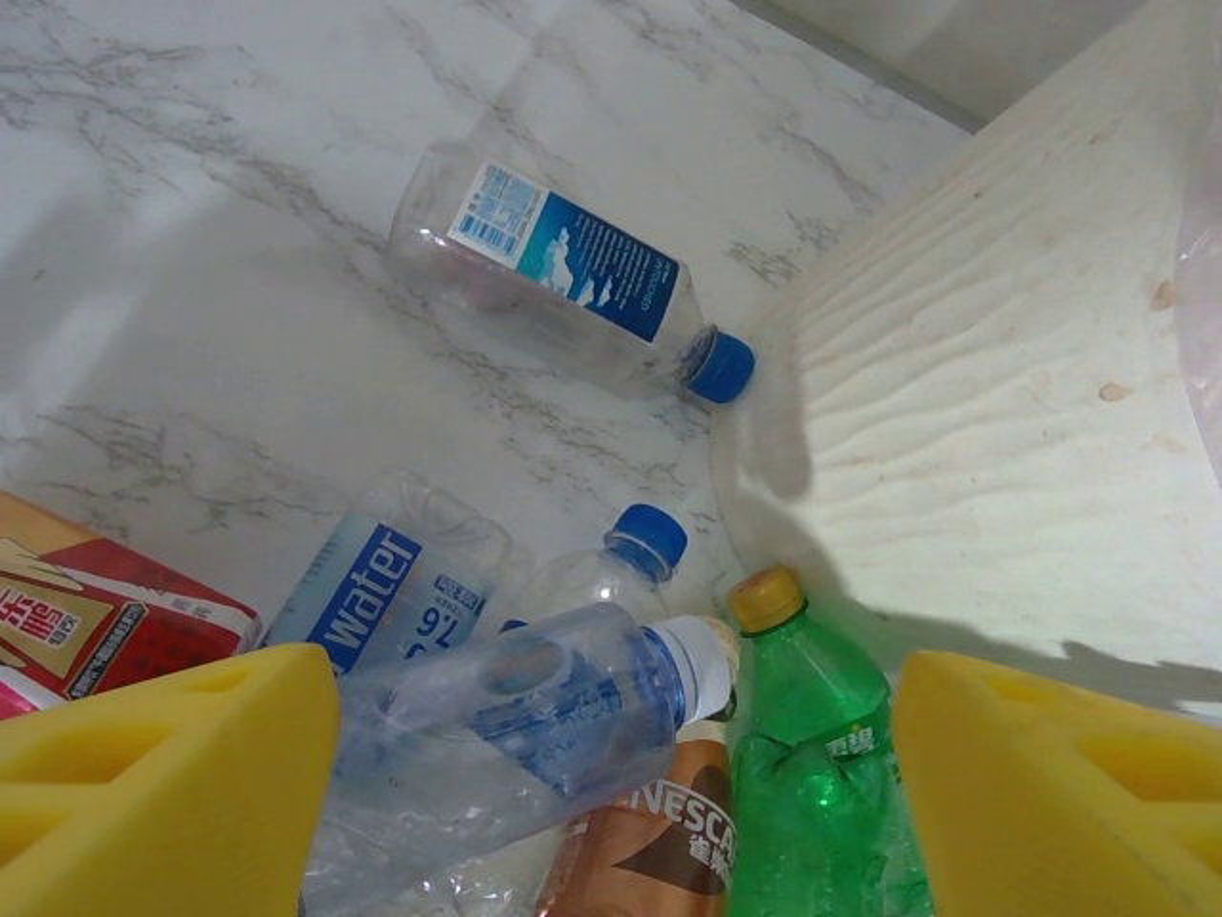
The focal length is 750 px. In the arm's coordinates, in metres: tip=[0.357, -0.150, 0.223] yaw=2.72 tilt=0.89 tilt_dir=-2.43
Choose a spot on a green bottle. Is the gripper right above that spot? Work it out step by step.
Green bottle: at (821, 812)
Where the gripper would land: (413, 669)
Gap right in the image ≈ 0.144 m
Gap up in the image ≈ -0.046 m
Image right, in the arm's axes = (cos(yaw), sin(yaw)) = (cos(2.72), sin(2.72)) = (-0.912, 0.409)
Image up, in the arm's axes = (-sin(yaw), cos(yaw)) = (-0.409, -0.912)
Move = gap right · image right + gap up · image up = 0.144 · (-0.912, 0.409) + (-0.046) · (-0.409, -0.912) = (-0.113, 0.101) m
New position = tip + move = (0.357, -0.150) + (-0.113, 0.101) = (0.244, -0.049) m
Distance to move = √((-0.113)² + 0.101²) = 0.152 m
Lined up (within 0.02 m)? 0.152 ≥ 0.02, so no
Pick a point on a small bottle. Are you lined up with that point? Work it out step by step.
Small bottle: at (489, 247)
Where the gripper would land: (413, 669)
Gap right in the image ≈ 0.026 m
Gap up in the image ≈ 0.153 m
Image right, in the arm's axes = (cos(yaw), sin(yaw)) = (cos(2.72), sin(2.72)) = (-0.912, 0.409)
Image up, in the arm's axes = (-sin(yaw), cos(yaw)) = (-0.409, -0.912)
Move = gap right · image right + gap up · image up = 0.026 · (-0.912, 0.409) + 0.153 · (-0.409, -0.912) = (-0.086, -0.129) m
New position = tip + move = (0.357, -0.150) + (-0.086, -0.129) = (0.271, -0.279) m
Distance to move = √((-0.086)² + (-0.129)²) = 0.155 m
Lined up (within 0.02 m)? 0.155 ≥ 0.02, so no
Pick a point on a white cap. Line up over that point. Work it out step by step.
White cap: at (697, 654)
Where the gripper would land: (413, 669)
Gap right in the image ≈ 0.085 m
Gap up in the image ≈ 0.005 m
Image right, in the arm's axes = (cos(yaw), sin(yaw)) = (cos(2.72), sin(2.72)) = (-0.912, 0.409)
Image up, in the arm's axes = (-sin(yaw), cos(yaw)) = (-0.409, -0.912)
Move = gap right · image right + gap up · image up = 0.085 · (-0.912, 0.409) + 0.005 · (-0.409, -0.912) = (-0.080, 0.030) m
New position = tip + move = (0.357, -0.150) + (-0.080, 0.030) = (0.277, -0.120) m
Distance to move = √((-0.080)² + 0.030²) = 0.085 m
Lined up before moving (within 0.02 m)? 0.085 ≥ 0.02, so no
